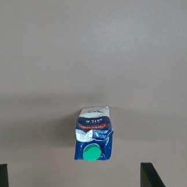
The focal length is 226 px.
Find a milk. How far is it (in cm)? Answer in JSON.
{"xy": [93, 141], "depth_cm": 41.8}
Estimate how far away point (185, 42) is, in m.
0.589
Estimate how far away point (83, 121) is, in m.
0.471
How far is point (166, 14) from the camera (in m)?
0.582
